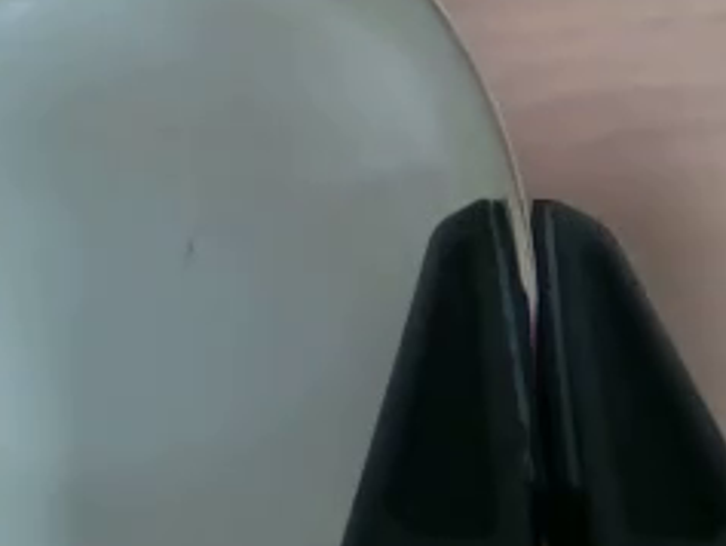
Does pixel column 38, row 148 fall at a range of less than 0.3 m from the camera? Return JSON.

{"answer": true}

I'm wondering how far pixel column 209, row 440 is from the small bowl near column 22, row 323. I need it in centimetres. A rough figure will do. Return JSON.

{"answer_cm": 4}

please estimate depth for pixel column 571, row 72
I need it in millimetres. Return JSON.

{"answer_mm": 183}

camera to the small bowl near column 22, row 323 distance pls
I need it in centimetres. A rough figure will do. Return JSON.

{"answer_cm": 18}

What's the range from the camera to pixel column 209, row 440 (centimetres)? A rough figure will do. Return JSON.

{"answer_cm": 17}

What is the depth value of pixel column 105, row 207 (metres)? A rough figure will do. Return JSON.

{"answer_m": 0.18}

